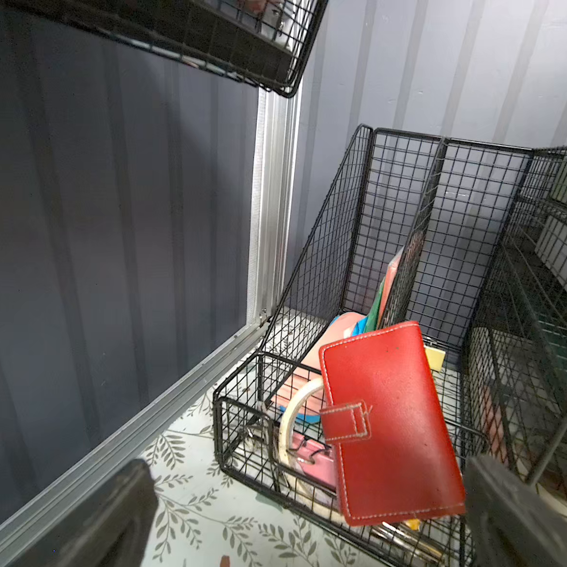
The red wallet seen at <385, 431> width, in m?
0.07 m
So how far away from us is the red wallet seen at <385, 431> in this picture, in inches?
8 in
